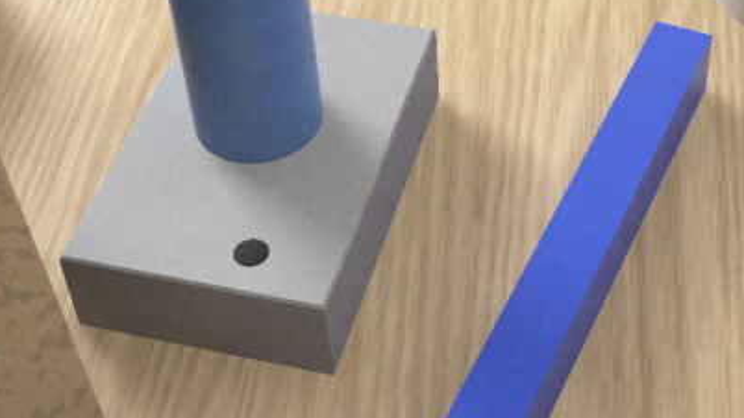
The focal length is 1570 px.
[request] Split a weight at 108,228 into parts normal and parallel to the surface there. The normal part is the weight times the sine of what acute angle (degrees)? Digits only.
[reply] 90
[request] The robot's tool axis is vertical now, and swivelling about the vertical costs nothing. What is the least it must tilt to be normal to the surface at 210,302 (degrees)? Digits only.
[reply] 90
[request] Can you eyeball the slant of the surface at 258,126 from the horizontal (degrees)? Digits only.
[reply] 90
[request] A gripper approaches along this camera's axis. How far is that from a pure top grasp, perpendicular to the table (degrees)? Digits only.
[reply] 42
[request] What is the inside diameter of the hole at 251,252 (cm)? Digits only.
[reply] 0.6
